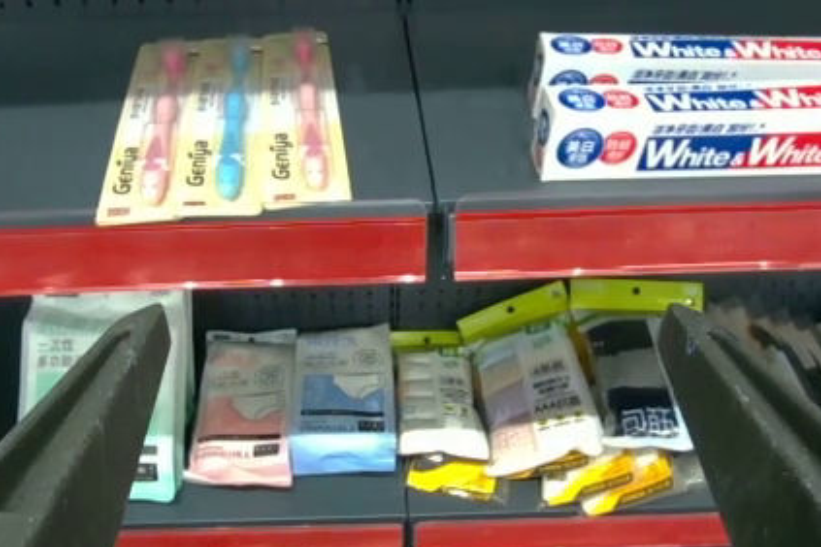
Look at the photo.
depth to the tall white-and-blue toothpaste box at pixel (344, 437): 691 millimeters.
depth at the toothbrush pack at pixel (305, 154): 399 millimeters.
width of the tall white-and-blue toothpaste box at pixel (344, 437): 109 millimeters.
